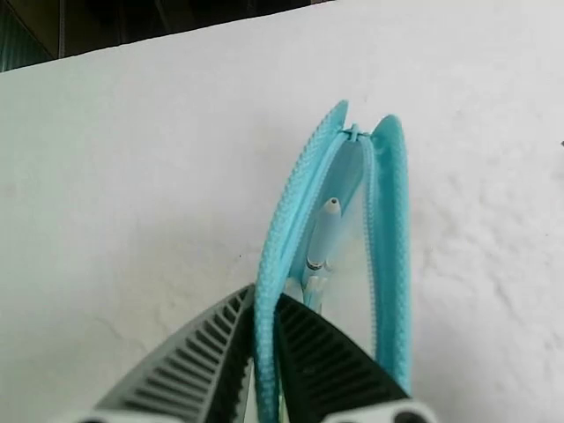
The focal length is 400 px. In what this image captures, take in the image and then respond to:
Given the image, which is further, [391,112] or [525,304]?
[391,112]

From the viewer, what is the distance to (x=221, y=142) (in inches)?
15.30

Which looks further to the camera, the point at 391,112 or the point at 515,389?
the point at 391,112

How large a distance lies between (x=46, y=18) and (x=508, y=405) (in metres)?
1.318

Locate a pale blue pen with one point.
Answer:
(321, 237)

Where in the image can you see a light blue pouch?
[389,221]

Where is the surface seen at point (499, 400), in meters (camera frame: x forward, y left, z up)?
(0.276, -0.150, -0.130)

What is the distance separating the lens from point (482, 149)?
14.25 inches

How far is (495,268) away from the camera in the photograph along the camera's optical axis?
0.315m

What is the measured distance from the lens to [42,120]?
0.420m

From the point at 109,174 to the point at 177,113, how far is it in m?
0.091

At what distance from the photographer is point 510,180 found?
347 millimetres

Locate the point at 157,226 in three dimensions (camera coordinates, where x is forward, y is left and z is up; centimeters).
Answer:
(35.5, 11.1, -1.2)

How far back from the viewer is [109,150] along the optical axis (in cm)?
39.6

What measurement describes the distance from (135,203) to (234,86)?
15.9 cm

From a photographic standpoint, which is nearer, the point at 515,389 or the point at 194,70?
the point at 515,389

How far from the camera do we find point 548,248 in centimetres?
31.9

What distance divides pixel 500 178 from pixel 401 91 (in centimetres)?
12.6

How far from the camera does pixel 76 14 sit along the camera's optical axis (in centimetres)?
125.9
